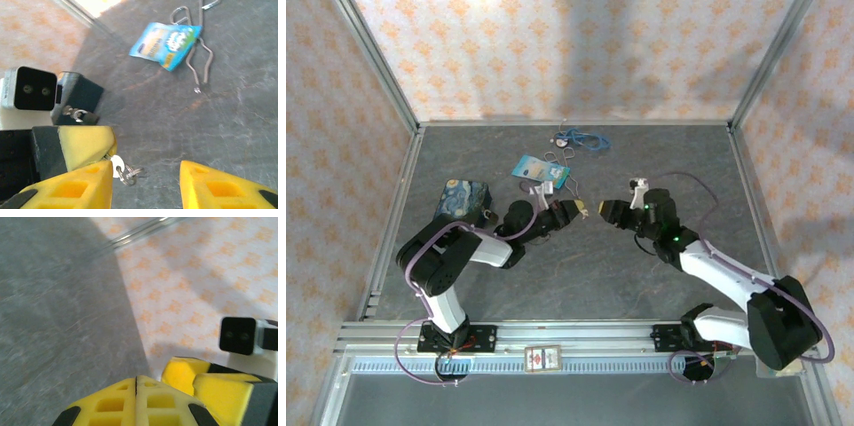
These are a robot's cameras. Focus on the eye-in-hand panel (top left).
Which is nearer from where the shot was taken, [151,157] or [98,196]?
[98,196]

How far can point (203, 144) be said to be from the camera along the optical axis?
0.797 ft

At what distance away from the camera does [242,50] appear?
0.253 m

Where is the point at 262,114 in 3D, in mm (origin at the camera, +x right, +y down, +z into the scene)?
(139, 12, 207)

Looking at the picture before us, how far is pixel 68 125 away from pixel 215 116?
1.028ft

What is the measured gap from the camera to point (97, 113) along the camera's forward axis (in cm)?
45.2

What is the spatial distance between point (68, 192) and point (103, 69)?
0.467m

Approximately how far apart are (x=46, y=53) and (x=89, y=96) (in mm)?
388

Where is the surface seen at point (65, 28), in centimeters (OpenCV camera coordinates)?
(-29.4, -30.4, 75.4)

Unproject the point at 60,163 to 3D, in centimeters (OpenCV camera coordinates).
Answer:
(-5.7, 4.2, 13.9)

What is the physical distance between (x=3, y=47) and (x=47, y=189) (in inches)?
28.41

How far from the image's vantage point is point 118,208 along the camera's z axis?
300mm

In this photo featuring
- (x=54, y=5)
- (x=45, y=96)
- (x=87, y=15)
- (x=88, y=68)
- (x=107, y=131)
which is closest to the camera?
(x=107, y=131)

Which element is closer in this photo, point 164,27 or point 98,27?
point 164,27

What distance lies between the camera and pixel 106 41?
1.909 ft

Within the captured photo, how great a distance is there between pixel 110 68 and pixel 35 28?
396 mm

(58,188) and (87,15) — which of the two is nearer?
(58,188)

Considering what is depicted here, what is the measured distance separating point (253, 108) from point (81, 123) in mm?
346

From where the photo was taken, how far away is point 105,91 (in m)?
0.466

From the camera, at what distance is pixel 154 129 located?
31.0cm

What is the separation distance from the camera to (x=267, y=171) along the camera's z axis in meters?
0.186

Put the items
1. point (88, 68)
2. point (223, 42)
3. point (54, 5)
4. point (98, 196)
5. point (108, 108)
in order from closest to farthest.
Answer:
point (98, 196)
point (223, 42)
point (108, 108)
point (88, 68)
point (54, 5)

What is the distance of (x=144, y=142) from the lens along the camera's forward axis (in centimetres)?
31.4
